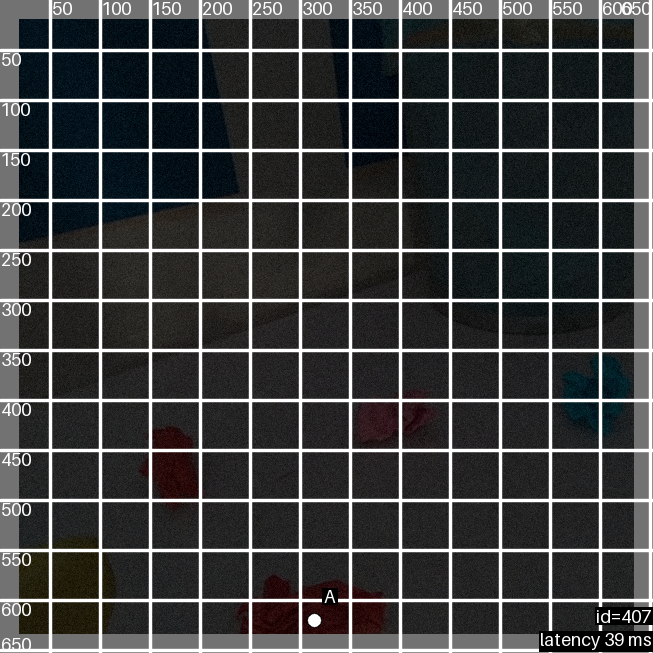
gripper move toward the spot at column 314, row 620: left: 0.03 metres, down: 0.15 metres and forward: 0.11 metres
